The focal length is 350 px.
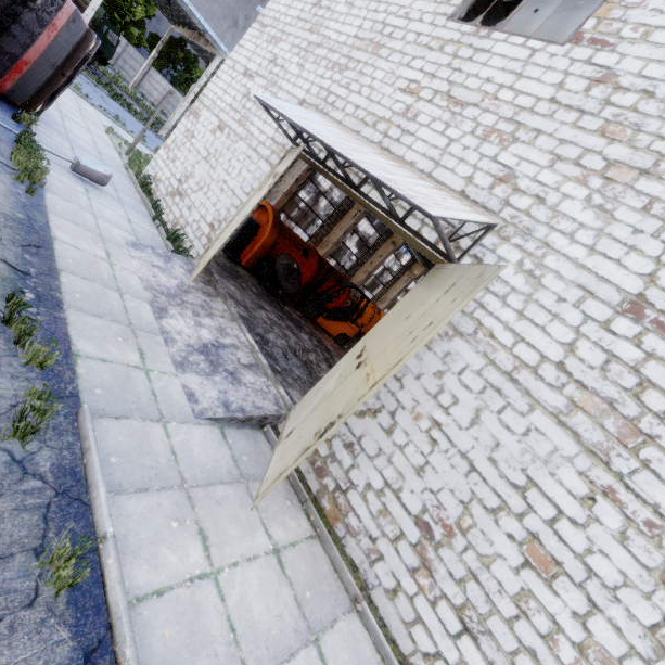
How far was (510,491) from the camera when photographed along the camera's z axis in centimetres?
458

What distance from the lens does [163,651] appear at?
2.77 metres

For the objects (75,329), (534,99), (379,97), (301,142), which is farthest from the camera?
(301,142)

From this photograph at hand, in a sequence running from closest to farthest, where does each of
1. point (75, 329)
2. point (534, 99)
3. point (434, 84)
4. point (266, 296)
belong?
point (75, 329)
point (534, 99)
point (434, 84)
point (266, 296)

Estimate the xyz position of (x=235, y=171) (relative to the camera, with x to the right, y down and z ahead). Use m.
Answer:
(-2.80, -4.65, 10.11)

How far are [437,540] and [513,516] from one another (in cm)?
108

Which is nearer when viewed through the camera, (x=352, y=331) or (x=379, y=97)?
(x=379, y=97)

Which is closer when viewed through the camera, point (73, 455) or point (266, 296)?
point (73, 455)

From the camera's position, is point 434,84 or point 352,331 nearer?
point 434,84

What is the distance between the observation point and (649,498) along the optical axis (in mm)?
3914

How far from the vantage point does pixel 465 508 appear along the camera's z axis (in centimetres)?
478

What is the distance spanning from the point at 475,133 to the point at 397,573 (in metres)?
7.47

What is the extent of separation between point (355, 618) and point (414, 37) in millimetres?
11137

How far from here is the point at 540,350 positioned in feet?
16.0

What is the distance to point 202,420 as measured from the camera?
5.29 meters

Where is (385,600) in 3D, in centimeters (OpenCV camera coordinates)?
(76, 386, 495)

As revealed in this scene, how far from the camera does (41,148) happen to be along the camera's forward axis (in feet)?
24.9

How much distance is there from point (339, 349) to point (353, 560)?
369 inches

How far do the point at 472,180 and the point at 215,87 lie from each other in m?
10.8

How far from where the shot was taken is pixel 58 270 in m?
5.49

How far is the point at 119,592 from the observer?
273cm

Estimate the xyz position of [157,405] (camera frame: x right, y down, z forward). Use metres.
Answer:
(-2.44, 1.02, 4.84)

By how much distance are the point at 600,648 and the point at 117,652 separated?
481 centimetres
